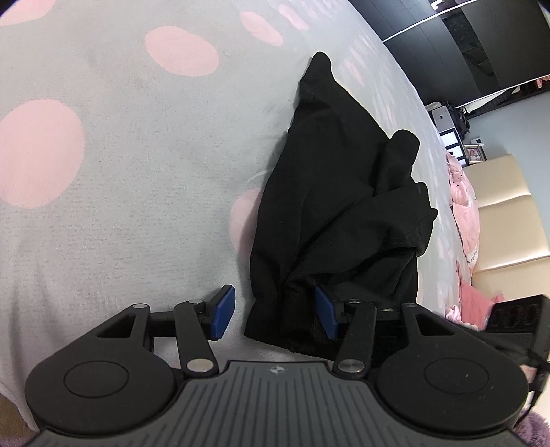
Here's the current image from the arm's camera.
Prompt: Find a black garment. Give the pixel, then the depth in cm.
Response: (337, 213), 19.6cm

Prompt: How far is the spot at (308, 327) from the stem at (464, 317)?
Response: not in frame

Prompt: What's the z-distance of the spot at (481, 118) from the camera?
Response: 162.0cm

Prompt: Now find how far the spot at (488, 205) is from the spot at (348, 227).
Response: 156.0cm

